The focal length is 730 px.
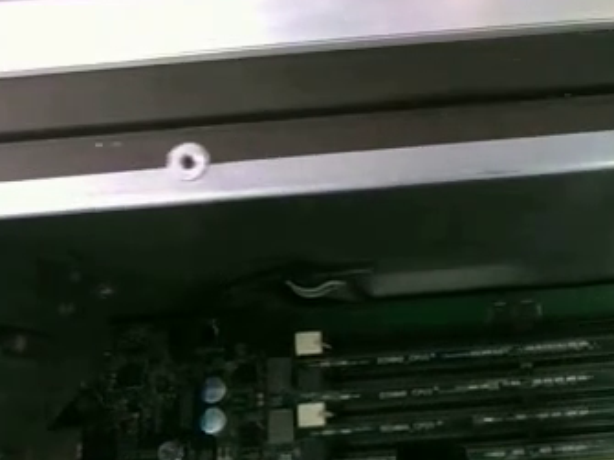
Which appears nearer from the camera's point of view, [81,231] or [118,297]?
[81,231]

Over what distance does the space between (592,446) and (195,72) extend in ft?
0.583

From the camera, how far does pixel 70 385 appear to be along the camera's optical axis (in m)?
0.189

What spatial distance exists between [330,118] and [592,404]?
6.50 inches

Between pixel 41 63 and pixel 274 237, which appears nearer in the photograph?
pixel 274 237

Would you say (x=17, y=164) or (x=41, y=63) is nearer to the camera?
(x=17, y=164)

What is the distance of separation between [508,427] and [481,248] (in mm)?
65

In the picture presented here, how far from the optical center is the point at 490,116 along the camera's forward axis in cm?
8.8

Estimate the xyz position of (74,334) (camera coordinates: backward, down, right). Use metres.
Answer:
(-0.187, 0.025, -0.057)

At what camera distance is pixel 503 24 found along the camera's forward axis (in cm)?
27.1

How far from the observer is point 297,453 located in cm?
22.5

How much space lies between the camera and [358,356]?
229 mm

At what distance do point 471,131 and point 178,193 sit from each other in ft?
0.122

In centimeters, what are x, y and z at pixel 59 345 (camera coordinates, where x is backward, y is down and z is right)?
(-17.9, 2.7, -5.8)

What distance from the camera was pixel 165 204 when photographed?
0.092 m

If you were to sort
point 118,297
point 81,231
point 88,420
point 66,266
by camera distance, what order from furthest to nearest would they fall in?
point 88,420, point 118,297, point 66,266, point 81,231

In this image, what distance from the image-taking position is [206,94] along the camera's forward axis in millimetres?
93

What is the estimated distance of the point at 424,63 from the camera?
0.090 m

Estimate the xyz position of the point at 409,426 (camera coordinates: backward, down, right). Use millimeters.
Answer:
(-222, 60, 32)

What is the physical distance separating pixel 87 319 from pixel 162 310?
4.4cm

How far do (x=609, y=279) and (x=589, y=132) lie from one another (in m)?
0.147

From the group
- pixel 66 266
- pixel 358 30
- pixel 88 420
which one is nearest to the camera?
pixel 66 266

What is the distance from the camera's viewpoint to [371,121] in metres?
0.090
